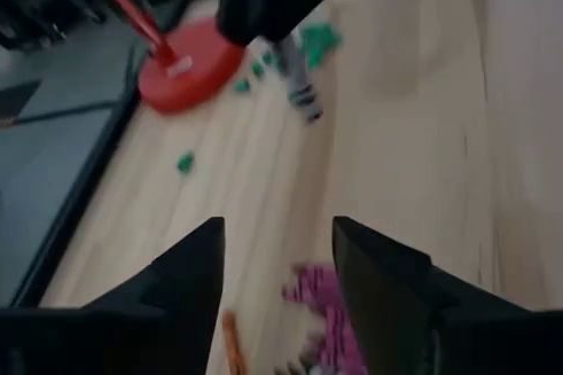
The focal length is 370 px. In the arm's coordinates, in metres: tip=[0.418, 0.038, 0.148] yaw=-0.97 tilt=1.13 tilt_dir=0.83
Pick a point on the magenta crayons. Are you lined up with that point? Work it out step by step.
Magenta crayons: at (317, 289)
Going straight down, the gripper lands at: (385, 362)
Gap right in the picture ≈ -0.032 m
Gap up in the picture ≈ 0.045 m
Picture right, in the arm's axes = (cos(yaw), sin(yaw)) = (cos(-0.97), sin(-0.97)) = (0.565, -0.825)
Picture up, in the arm's axes = (-sin(yaw), cos(yaw)) = (0.825, 0.565)
Move = gap right × picture right + gap up × picture up = -0.032 × (0.565, -0.825) + 0.045 × (0.825, 0.565) = (0.019, 0.052) m
Target = tip + move = (0.418, 0.038) + (0.019, 0.052) = (0.437, 0.090) m
Distance to move = √(0.019² + 0.052²) = 0.055 m
Lined up (within 0.02 m)? 0.055 ≥ 0.02, so no
